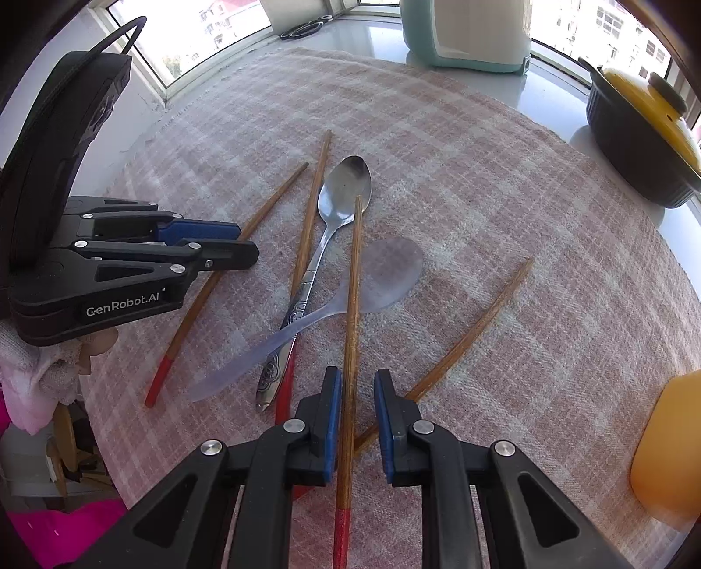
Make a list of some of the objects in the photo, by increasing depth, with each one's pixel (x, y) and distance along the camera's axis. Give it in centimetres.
- wooden chopstick: [345, 459]; 11.8 cm
- wooden chopstick: [283, 398]; 13.5 cm
- metal spoon: [391, 268]; 14.8 cm
- metal spoon: [351, 178]; 16.1 cm

